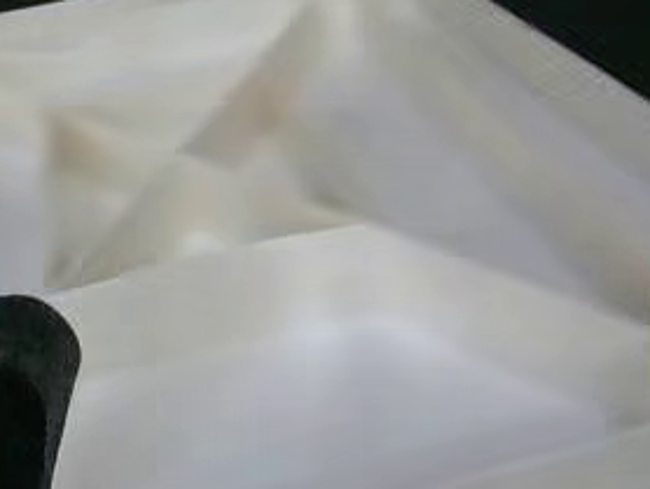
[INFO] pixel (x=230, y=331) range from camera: 28.9 cm
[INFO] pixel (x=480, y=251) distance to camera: 29.9 cm
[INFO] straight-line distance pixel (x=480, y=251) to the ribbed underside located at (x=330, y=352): 5.6 cm
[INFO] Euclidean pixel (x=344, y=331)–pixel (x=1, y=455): 21.2 cm
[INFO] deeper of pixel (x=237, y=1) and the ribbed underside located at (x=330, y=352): Pixel (x=237, y=1)
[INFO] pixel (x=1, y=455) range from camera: 8.0 cm
